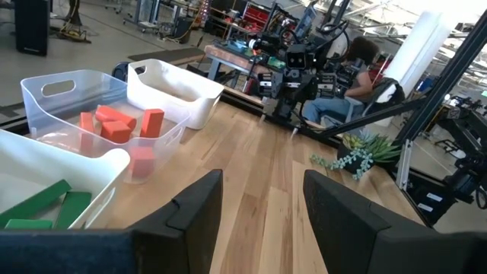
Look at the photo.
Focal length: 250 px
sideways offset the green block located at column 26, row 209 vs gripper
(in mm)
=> 216 millimetres left
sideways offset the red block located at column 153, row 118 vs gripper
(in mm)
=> 162 millimetres left
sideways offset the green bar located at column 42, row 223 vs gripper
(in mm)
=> 188 millimetres left
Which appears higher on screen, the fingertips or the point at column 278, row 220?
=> The fingertips
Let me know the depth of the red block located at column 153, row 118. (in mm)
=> 404 millimetres
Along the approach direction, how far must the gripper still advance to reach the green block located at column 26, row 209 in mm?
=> 95 millimetres
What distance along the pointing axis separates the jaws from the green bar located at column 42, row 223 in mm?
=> 79 millimetres
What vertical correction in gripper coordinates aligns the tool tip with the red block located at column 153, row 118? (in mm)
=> 50 millimetres down
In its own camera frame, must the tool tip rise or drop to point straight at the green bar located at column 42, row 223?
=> Down
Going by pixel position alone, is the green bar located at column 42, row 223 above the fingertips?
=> No
